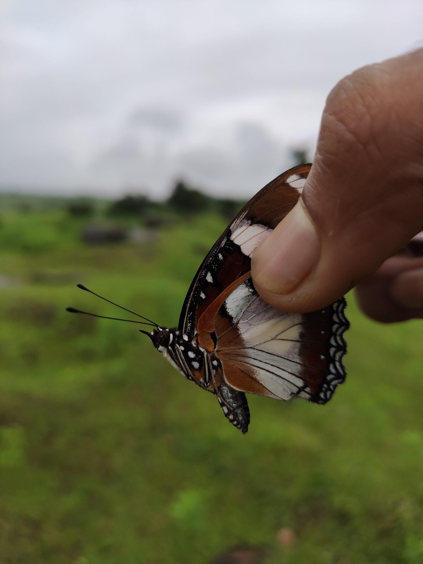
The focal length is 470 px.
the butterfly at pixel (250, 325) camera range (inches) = 3.2
